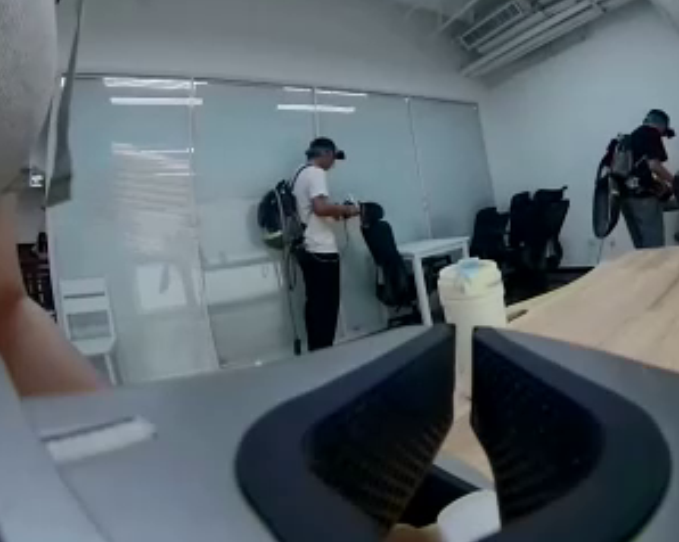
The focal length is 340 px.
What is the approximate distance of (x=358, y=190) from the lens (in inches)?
131.40

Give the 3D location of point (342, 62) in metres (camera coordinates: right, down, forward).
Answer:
(-0.080, -2.032, 3.092)

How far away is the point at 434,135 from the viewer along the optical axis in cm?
360.4

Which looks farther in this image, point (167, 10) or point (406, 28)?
point (406, 28)

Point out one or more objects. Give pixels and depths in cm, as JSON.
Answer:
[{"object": "bottle", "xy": [475, 304], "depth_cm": 42.9}]

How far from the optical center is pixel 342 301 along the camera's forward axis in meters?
3.365

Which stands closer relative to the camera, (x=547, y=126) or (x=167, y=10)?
(x=167, y=10)

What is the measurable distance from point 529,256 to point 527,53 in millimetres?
2520

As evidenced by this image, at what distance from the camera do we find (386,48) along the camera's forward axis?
10.570 ft

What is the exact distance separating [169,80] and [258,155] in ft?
3.255

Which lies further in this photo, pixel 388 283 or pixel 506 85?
pixel 506 85

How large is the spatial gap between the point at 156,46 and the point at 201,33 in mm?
405

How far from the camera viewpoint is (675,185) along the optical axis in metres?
1.161

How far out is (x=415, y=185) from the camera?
3.557 metres

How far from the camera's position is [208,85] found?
109.55 inches

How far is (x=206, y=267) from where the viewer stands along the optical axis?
2979 mm

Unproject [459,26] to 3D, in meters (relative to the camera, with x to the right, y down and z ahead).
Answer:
(1.301, -2.959, 3.302)

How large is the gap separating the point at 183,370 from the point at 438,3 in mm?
4369
